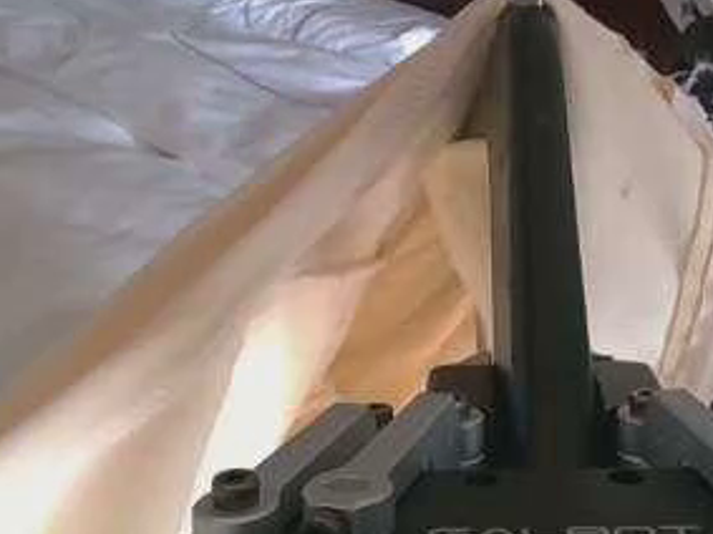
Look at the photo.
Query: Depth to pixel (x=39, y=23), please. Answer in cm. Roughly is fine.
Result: Somewhere near 122 centimeters.
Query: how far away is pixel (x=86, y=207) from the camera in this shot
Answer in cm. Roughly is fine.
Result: 84 centimeters from the camera.
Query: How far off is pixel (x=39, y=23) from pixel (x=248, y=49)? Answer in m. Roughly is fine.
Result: Straight line: 0.25 meters.
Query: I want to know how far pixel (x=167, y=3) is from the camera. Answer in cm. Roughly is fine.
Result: Roughly 155 centimeters.
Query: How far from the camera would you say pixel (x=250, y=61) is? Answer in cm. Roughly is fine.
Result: Estimated at 121 centimeters.
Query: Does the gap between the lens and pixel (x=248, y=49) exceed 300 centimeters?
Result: no
